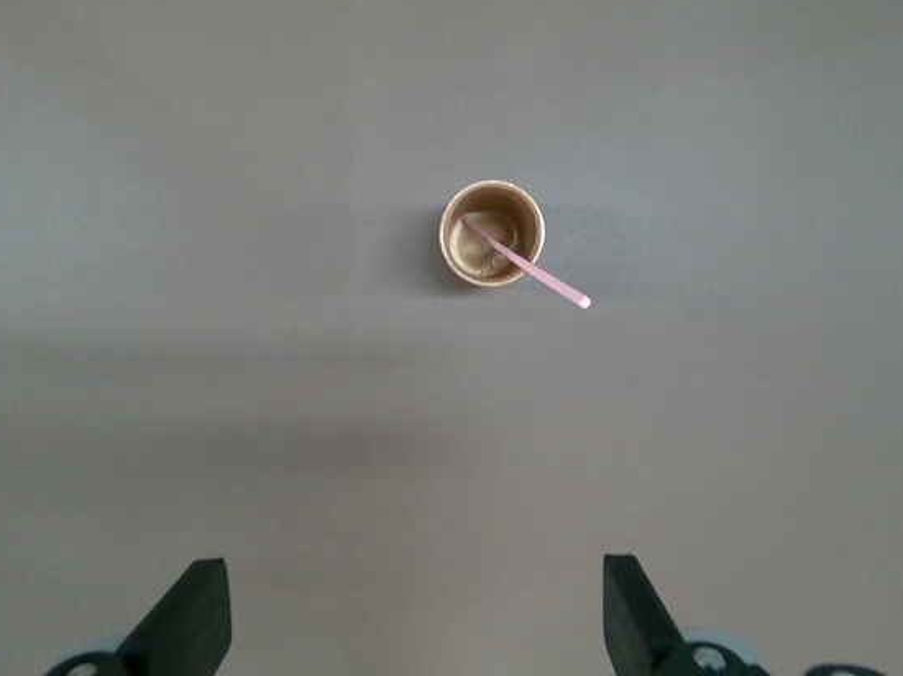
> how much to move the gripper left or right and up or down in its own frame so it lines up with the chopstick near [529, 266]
6.7 centimeters to the right / 7.6 centimeters up
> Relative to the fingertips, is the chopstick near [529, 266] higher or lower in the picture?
higher
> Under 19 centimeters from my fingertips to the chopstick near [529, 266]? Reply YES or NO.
NO
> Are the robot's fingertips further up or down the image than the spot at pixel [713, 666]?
up
